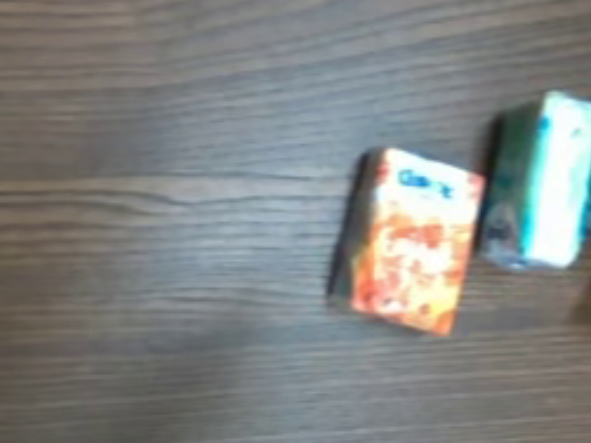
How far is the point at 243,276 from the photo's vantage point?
0.353 metres

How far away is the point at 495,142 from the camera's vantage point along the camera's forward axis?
14.86 inches

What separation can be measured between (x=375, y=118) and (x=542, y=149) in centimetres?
8.1

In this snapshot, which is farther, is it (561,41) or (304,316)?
(561,41)

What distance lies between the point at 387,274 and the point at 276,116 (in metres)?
0.091

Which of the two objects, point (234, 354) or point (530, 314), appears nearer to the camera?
point (234, 354)

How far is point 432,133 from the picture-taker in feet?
1.222

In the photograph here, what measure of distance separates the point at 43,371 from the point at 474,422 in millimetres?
201

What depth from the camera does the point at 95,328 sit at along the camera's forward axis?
13.43 inches

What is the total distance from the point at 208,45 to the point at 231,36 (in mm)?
12

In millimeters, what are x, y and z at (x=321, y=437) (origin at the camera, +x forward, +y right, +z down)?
(356, 12, 99)

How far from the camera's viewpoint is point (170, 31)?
0.352 meters

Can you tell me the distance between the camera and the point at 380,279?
1.095ft

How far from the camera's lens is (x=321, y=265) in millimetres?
359

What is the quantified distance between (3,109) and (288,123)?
0.128m

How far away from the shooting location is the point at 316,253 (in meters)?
0.359

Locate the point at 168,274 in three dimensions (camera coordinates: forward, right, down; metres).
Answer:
(0.347, -0.057, 0.024)

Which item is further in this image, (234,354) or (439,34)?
(439,34)

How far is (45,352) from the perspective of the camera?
0.337 meters

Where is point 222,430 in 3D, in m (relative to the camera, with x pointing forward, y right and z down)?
(0.349, -0.033, 0.094)

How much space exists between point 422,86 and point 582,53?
8.9 cm
